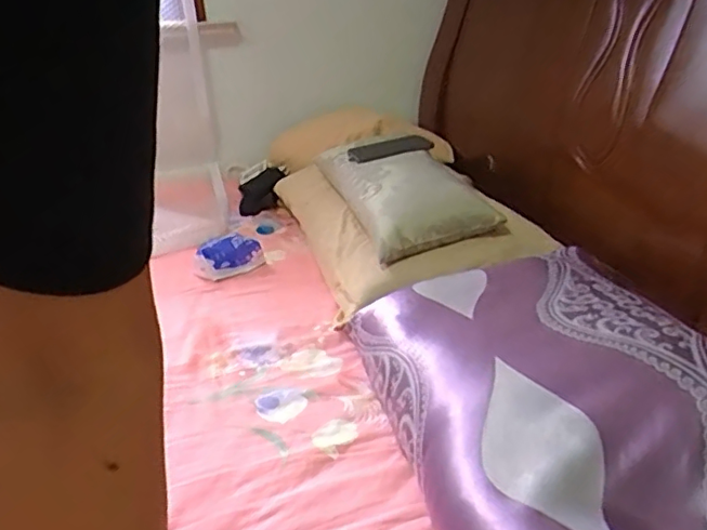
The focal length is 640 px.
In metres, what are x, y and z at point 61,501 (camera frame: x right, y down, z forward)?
(-0.105, 0.085, 0.231)

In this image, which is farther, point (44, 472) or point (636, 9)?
point (636, 9)

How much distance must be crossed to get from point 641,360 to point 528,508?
0.21 meters

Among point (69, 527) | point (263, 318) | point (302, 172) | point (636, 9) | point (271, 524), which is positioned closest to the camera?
point (69, 527)

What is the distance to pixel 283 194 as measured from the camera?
55.60 inches

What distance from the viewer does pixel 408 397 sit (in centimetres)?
70.9

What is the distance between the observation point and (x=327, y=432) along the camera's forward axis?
0.76 meters

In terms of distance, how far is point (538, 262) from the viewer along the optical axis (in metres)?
0.92

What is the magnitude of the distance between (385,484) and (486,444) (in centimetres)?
15.3

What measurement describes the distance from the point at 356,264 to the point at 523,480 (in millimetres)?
526

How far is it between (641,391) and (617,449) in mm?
77

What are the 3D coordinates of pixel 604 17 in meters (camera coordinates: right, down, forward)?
(0.410, -0.404, 1.050)

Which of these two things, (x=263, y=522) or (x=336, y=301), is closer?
(x=263, y=522)

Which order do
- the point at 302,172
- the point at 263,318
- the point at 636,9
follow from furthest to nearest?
the point at 302,172
the point at 263,318
the point at 636,9

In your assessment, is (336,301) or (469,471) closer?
(469,471)

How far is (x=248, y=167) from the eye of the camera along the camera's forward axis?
1594 millimetres

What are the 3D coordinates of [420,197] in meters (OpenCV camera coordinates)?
(0.103, -0.104, 0.984)

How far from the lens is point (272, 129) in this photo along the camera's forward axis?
5.329 feet

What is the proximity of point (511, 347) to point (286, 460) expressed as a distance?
0.28 metres

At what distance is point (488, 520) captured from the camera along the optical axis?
0.54 metres

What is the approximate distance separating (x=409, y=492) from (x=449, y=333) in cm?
19.6

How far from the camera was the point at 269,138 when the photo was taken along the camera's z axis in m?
1.60

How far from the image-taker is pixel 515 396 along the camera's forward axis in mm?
627
